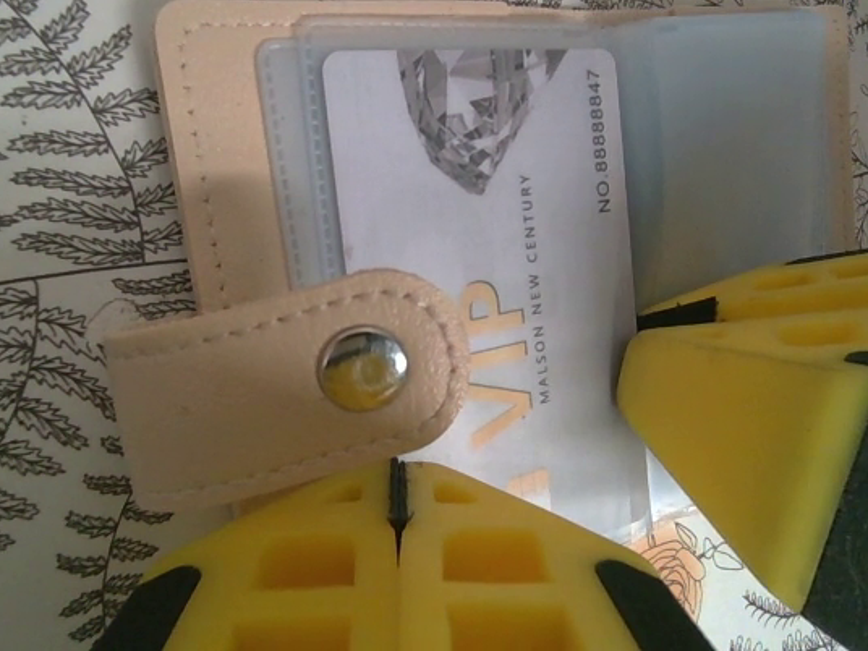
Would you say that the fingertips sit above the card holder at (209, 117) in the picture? no
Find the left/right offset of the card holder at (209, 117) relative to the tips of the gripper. left by 2.6 centimetres
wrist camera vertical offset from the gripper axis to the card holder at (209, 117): up by 5.2 centimetres
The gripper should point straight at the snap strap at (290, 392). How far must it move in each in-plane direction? left by 1.2 centimetres; up by 2.8 centimetres
